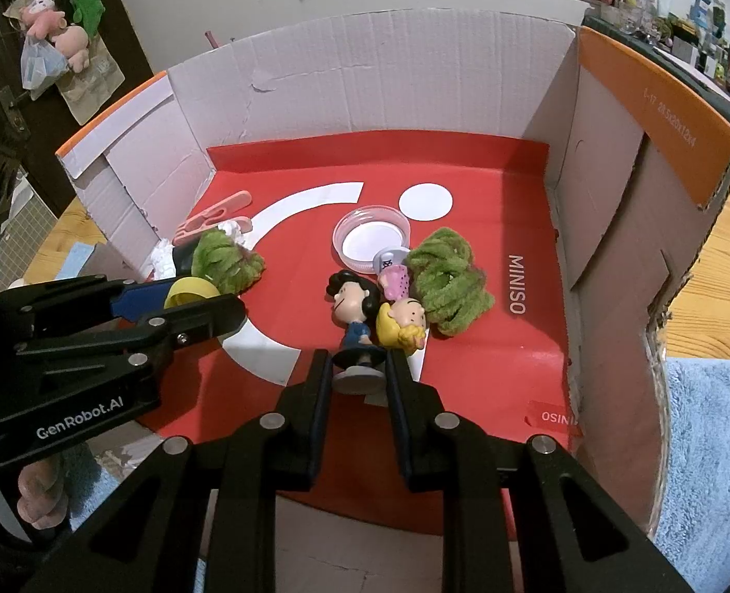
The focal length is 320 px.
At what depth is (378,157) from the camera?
0.669 ft

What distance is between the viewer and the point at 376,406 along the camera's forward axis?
12.4 centimetres

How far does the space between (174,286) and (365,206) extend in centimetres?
11.8

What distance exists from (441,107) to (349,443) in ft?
0.604

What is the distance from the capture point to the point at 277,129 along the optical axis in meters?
0.201

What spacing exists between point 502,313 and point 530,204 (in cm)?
7.8

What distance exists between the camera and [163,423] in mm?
128

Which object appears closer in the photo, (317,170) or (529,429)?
(529,429)

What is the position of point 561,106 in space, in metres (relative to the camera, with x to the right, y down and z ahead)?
(0.114, -0.106, 0.133)

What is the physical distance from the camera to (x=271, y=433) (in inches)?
2.93

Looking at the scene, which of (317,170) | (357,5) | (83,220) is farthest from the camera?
(357,5)

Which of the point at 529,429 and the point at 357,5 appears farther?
the point at 357,5

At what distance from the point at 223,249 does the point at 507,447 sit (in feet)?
0.495

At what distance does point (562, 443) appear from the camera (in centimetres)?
9.4

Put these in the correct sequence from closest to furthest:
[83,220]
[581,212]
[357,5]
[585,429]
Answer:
[585,429]
[581,212]
[83,220]
[357,5]

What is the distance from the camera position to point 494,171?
185 mm

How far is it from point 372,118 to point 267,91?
76 mm

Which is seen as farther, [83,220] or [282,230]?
[83,220]

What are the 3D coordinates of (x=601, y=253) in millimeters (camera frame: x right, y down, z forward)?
(105, -17, 112)

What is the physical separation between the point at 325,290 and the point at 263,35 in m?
0.166

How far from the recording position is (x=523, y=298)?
138mm

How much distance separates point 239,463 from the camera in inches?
2.48

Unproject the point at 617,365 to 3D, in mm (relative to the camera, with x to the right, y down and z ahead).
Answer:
(91, 26, 87)
